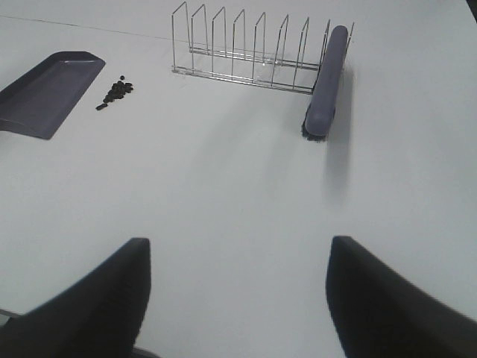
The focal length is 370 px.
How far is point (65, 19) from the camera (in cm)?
80.2
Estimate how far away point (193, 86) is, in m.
0.64
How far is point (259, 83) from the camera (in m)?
0.65
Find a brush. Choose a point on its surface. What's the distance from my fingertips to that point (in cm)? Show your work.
Where the fingertips would meet: pixel (239, 263), depth ~ 12.0 cm
Brush: pixel (326, 78), depth ~ 49.9 cm
Ahead = object depth - fingertip depth = 49.9 - 12.0 = 37.9 cm
Right of the fingertips ~ 11.7 cm
Down from the fingertips ~ -14.8 cm
Total distance = sqrt(ahead**2 + right**2 + down**2) = sqrt(37.9**2 + 11.7**2 + (-14.8)**2) = 42.3 cm
